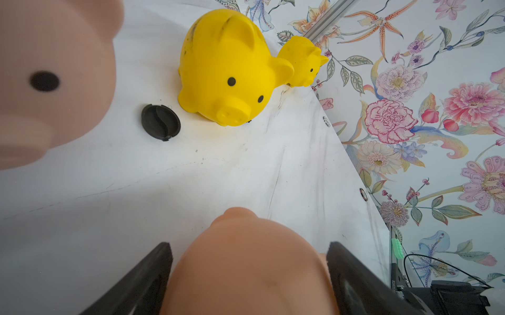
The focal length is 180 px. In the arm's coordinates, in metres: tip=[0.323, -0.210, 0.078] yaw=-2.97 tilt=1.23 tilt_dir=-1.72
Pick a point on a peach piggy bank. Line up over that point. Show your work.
Peach piggy bank: at (269, 283)
Where the gripper would land: (189, 266)
Gap right in the picture ≈ -0.006 m, ignoring height (the point only appears right of the landing spot because of the viewpoint)
Gap up in the picture ≈ -0.013 m
Picture right, in the arm's axes = (cos(yaw), sin(yaw)) = (cos(-2.97), sin(-2.97)) = (-0.985, -0.171)
Picture up, in the arm's axes = (-sin(yaw), cos(yaw)) = (0.171, -0.985)
Move = gap right * picture right + gap up * picture up = -0.006 * (-0.985, -0.171) + (-0.013) * (0.171, -0.985) = (0.004, 0.014) m
Target = tip + move = (0.323, -0.210) + (0.004, 0.014) = (0.327, -0.196) m
Distance to move = sqrt(0.004^2 + 0.014^2) = 0.015 m
Already lined up (within 0.02 m)? 0.015 < 0.02, so yes
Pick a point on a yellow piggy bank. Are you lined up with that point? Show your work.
Yellow piggy bank: at (298, 51)
Where the gripper would land: (189, 266)
Gap right in the picture ≈ 0.152 m
Gap up in the picture ≈ 0.418 m
Picture right, in the arm's axes = (cos(yaw), sin(yaw)) = (cos(-2.97), sin(-2.97)) = (-0.985, -0.171)
Picture up, in the arm's axes = (-sin(yaw), cos(yaw)) = (0.171, -0.985)
Move = gap right * picture right + gap up * picture up = 0.152 * (-0.985, -0.171) + 0.418 * (0.171, -0.985) = (-0.078, -0.438) m
Target = tip + move = (0.323, -0.210) + (-0.078, -0.438) = (0.245, -0.648) m
Distance to move = sqrt((-0.078)^2 + (-0.438)^2) = 0.445 m
Lined up (within 0.02 m)? 0.445 >= 0.02, so no
